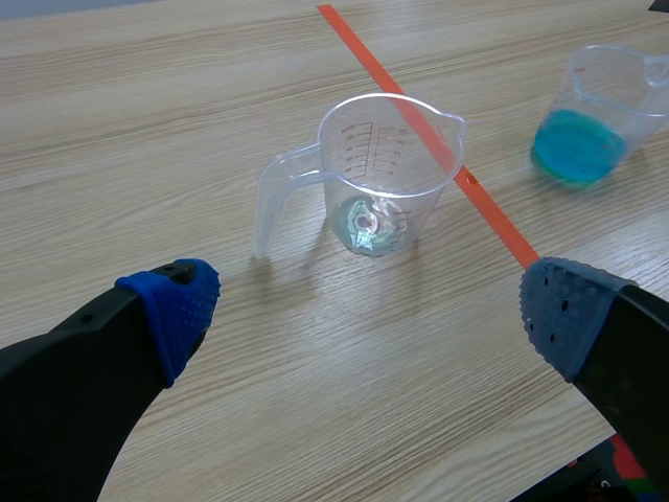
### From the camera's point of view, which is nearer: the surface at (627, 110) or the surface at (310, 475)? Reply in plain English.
The surface at (310, 475), I think.

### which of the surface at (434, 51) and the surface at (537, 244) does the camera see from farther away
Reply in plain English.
The surface at (434, 51) sits farther back.

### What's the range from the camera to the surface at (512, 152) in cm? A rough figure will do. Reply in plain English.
Its depth is about 39 centimetres.

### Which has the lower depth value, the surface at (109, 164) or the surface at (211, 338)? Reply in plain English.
Should be the surface at (211, 338).

